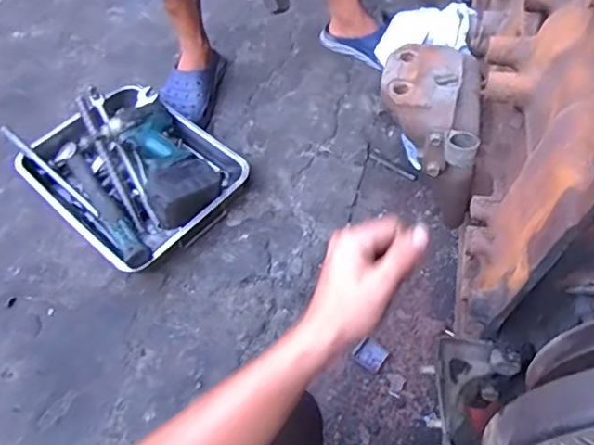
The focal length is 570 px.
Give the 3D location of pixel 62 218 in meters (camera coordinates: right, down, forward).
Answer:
(-0.437, -0.009, 1.078)

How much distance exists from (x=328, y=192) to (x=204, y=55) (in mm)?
399

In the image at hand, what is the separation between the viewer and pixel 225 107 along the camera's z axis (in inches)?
47.32

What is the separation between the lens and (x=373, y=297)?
43.9 centimetres

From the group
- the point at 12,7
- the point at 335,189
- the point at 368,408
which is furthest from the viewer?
the point at 12,7

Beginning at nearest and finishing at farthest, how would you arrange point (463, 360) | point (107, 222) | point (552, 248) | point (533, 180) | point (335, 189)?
1. point (552, 248)
2. point (533, 180)
3. point (463, 360)
4. point (107, 222)
5. point (335, 189)

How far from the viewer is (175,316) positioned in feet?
3.166

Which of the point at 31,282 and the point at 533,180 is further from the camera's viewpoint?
the point at 31,282

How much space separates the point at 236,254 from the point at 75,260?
0.943 feet

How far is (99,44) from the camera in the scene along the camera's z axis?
1.368m

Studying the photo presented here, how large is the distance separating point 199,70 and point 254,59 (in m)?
0.170

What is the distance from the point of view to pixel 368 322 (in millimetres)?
442

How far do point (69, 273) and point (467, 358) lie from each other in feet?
2.422

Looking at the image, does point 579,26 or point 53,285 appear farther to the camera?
point 53,285

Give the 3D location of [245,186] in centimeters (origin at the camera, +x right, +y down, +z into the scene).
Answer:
(-9.8, -6.9, 108.4)

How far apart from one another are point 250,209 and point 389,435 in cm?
45.7

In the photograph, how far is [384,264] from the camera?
0.442 metres

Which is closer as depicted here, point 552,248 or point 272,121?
point 552,248

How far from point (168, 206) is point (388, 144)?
1.512 ft

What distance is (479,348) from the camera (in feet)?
1.749

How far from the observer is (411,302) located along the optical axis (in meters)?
0.955

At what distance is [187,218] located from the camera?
982 millimetres

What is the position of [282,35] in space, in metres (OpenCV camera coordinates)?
(-0.034, -0.449, 1.335)
